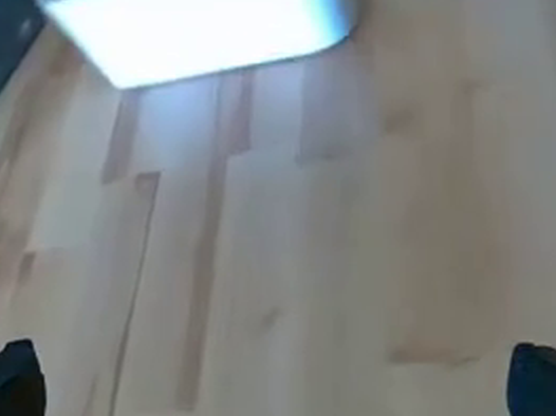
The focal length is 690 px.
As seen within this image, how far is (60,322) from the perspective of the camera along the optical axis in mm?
366

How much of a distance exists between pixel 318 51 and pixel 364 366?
216 millimetres

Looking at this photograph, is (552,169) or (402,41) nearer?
(552,169)

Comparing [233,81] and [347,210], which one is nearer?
[347,210]

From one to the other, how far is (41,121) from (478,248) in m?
0.332

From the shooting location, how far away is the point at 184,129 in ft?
1.413

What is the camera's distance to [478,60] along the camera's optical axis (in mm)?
382

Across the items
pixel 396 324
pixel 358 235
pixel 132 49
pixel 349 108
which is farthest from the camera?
pixel 132 49

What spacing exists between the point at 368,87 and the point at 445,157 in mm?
73

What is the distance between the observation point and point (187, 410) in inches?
12.06

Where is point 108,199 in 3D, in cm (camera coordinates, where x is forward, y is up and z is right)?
(41.5, 0.5, -10.5)

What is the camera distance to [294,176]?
14.74 inches

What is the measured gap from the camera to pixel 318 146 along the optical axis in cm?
38.2

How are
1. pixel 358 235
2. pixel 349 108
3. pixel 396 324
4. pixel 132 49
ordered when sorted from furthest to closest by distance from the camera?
pixel 132 49 > pixel 349 108 > pixel 358 235 > pixel 396 324

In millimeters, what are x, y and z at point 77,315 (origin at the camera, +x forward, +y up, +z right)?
(365, -59, -111)

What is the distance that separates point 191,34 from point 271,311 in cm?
19.4

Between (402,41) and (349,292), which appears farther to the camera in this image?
(402,41)

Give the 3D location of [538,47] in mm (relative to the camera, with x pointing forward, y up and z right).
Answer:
(372, 82, 133)

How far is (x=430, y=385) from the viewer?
0.910ft

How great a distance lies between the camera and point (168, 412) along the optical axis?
0.308 metres

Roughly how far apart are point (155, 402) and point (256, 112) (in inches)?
7.33

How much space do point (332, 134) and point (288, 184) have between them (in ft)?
0.128

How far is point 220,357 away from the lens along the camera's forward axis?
0.318 m
